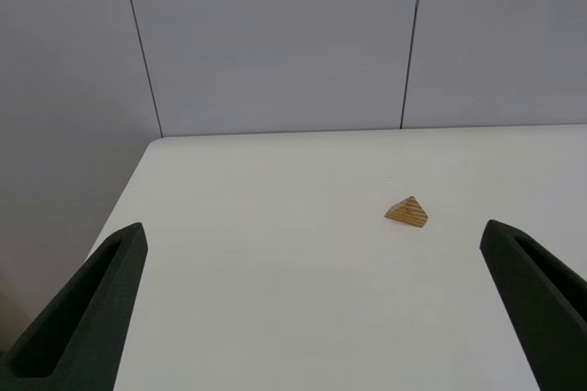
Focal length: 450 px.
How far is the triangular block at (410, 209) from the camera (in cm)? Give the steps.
Actual size ≈ 4.1 cm
Edge pixels: (394, 205), (427, 215)
Apparent size = √((427 - 394)² + (215 - 205)²) = 34 px
Distance from the camera = focal length · actual size / apparent size = 450 · 4.1 / 34 = 54.3 cm
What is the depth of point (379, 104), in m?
0.70
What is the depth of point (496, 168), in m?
0.62
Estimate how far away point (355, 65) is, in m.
0.66
